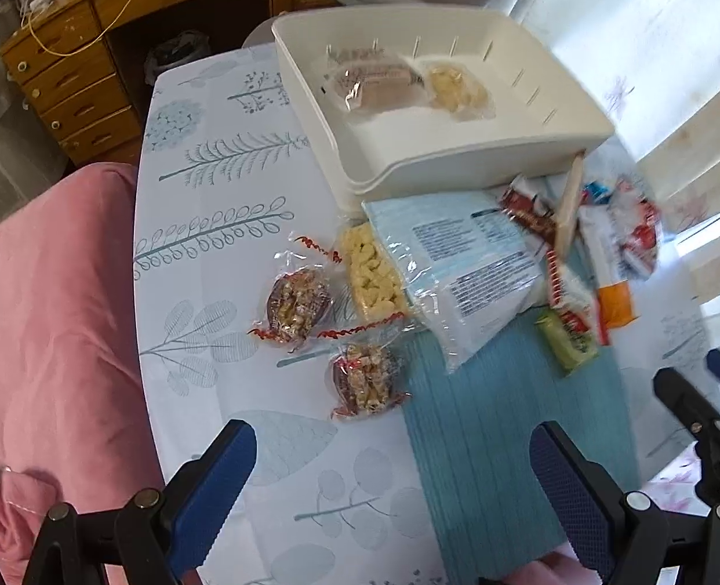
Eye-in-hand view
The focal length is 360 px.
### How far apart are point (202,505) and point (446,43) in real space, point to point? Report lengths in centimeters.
About 53.0 centimeters apart.

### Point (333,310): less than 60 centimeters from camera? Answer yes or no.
yes

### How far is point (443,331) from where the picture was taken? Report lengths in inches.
9.1 inches or so.

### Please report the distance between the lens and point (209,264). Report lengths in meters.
I'd say 0.288 meters.

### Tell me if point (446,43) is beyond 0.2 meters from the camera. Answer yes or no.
yes

